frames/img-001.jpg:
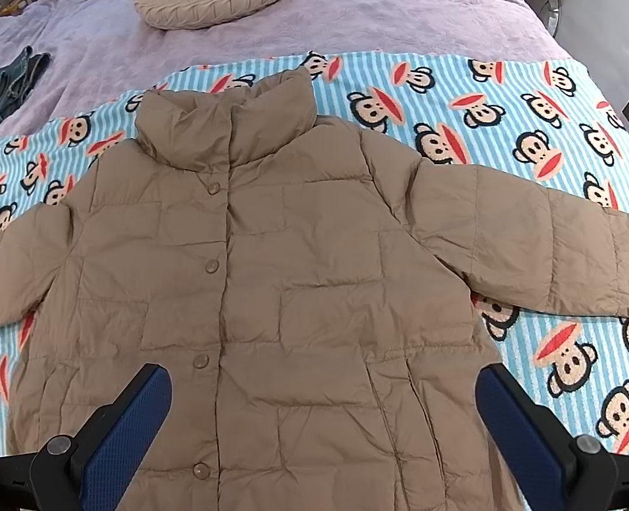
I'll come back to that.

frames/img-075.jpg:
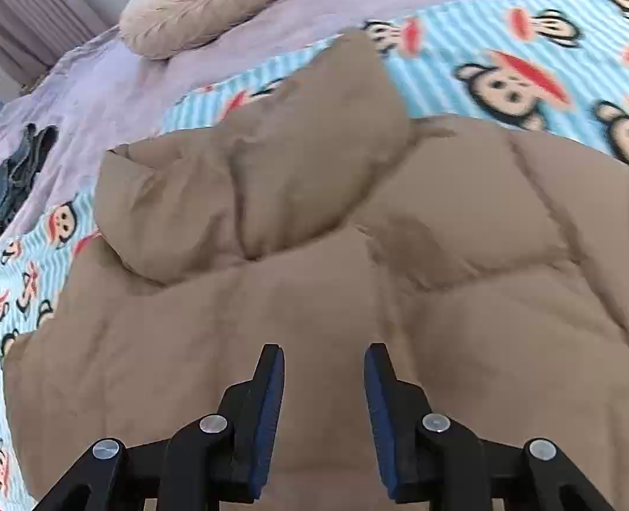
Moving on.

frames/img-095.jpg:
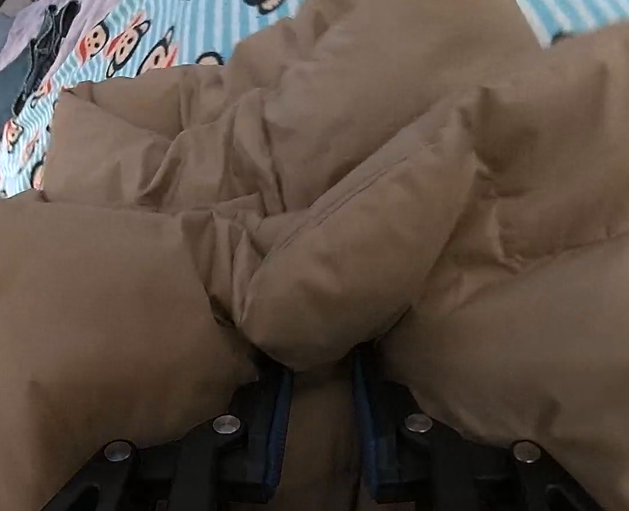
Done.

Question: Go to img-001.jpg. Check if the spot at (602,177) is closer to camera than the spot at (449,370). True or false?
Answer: false

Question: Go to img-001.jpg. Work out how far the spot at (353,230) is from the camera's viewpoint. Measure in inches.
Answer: approx. 14.5 inches

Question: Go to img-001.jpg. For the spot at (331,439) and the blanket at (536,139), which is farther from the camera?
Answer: the blanket at (536,139)

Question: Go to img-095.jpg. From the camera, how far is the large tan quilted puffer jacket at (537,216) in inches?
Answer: approx. 3.6 inches

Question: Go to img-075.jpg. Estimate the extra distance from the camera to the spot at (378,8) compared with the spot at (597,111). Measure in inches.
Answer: approx. 5.2 inches

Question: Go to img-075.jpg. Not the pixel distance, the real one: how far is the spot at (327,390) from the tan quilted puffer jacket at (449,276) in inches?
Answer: approx. 2.8 inches

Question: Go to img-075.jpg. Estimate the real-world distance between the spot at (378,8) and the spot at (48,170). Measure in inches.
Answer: approx. 24.0 inches

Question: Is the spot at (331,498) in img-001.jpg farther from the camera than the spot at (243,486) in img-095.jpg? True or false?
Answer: true

